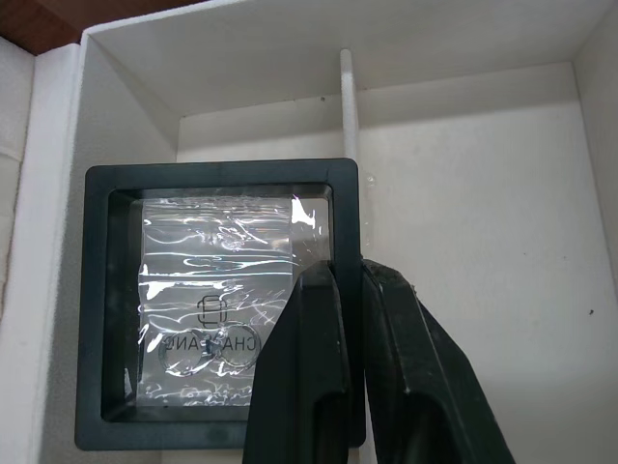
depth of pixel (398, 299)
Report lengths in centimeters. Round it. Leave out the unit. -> 7
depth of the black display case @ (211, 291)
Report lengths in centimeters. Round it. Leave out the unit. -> 10
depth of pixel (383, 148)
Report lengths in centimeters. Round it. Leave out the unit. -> 14
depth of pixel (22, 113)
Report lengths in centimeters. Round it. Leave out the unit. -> 12
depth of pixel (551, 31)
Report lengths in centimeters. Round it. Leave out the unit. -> 12
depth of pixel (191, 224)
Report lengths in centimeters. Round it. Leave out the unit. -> 10
